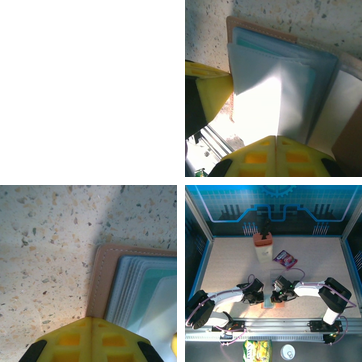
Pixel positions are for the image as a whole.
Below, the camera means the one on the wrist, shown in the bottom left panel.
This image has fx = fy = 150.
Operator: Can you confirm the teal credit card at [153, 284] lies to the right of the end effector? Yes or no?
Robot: Yes.
